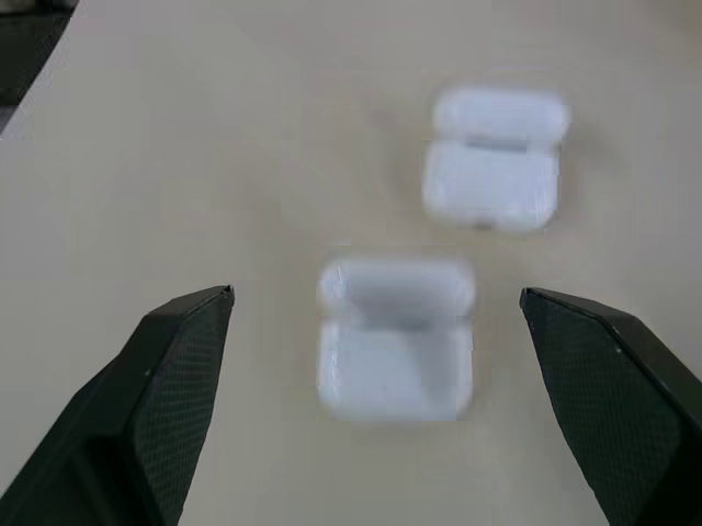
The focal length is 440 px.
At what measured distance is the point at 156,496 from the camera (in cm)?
6.1

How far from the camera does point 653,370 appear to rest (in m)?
0.06

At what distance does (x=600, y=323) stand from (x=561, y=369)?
0.051 ft

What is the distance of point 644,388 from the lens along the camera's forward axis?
0.205 feet

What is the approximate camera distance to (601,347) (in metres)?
0.07

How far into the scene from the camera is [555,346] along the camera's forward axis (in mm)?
86

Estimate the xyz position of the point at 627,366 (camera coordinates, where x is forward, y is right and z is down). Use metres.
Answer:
(0.066, 0.042, 0.016)

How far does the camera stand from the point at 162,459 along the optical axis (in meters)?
0.06

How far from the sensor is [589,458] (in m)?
0.07

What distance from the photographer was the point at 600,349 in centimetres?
7.1

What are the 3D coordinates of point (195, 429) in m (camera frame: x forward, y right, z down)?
(0.076, -0.027, 0.029)

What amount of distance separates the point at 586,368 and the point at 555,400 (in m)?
0.02

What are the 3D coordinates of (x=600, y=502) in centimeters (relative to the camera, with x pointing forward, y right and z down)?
(7.1, 4.1, 3.9)

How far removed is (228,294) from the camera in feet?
0.32
